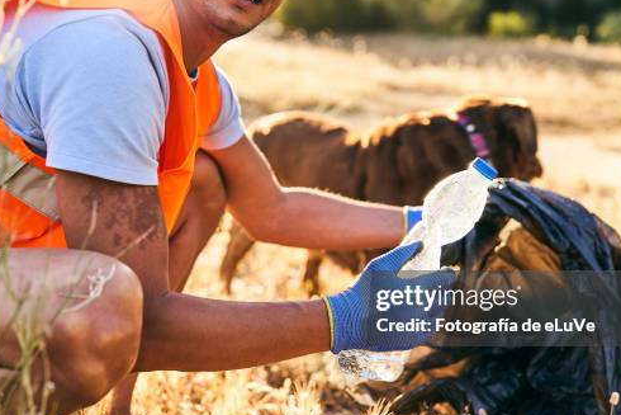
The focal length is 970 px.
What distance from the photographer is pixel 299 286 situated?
15.1ft

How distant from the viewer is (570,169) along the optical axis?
7.28 meters

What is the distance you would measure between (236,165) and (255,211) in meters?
0.18

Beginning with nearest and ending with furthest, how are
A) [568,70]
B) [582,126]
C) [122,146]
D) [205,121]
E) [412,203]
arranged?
[122,146] < [205,121] < [412,203] < [582,126] < [568,70]

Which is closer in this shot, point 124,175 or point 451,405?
point 124,175

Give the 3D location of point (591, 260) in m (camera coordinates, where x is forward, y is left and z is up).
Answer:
(2.86, -0.82, -0.16)

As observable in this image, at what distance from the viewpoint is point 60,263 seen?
201 centimetres

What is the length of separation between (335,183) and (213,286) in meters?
0.77

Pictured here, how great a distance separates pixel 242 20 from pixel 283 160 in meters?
2.47

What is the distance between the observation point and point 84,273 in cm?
197

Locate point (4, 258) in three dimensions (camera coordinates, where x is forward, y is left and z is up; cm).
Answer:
(155, 49, -8)

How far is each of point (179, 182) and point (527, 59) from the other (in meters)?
12.5

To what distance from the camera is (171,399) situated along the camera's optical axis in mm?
3133

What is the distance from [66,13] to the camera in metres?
2.14

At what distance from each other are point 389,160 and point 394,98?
603 cm

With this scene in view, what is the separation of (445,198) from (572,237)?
1.34 feet

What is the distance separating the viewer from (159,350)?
2.15m

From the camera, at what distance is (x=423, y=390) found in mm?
2949

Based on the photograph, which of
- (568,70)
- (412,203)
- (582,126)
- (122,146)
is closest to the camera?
(122,146)

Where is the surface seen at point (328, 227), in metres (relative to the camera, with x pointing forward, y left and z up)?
(3.14, -0.06, -0.07)

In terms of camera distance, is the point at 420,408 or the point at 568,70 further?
the point at 568,70

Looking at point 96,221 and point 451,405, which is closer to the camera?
point 96,221

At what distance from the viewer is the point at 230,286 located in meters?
4.61
